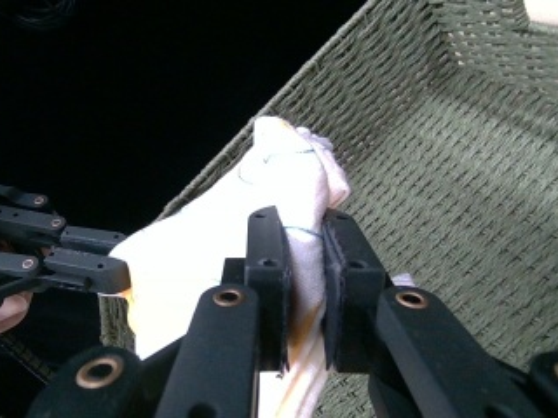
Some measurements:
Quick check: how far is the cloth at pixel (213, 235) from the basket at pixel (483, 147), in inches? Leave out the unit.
10
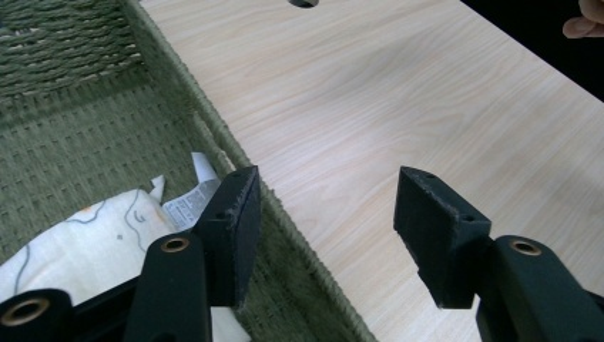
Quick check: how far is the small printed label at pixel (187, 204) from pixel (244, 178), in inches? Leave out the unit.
7
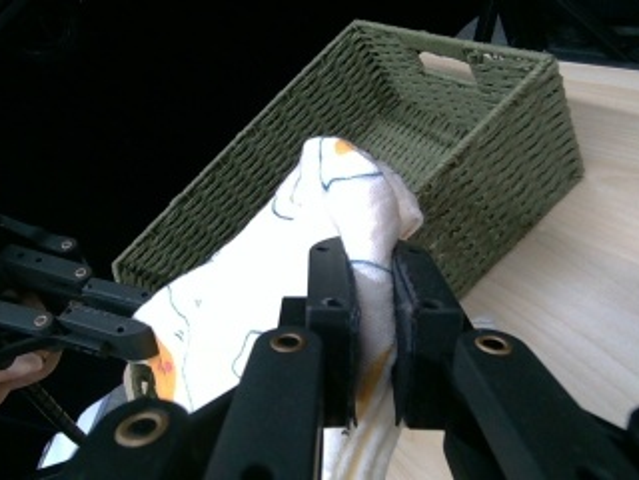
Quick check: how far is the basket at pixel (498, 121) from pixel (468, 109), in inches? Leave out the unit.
6
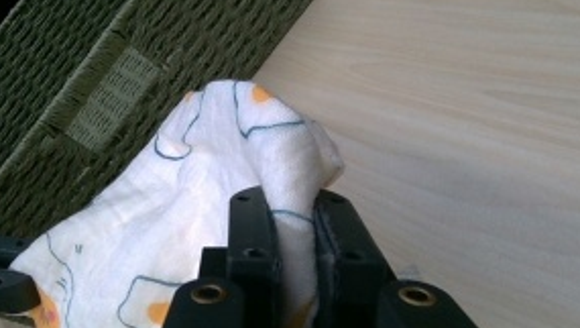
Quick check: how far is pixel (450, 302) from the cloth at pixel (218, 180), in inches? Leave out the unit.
3
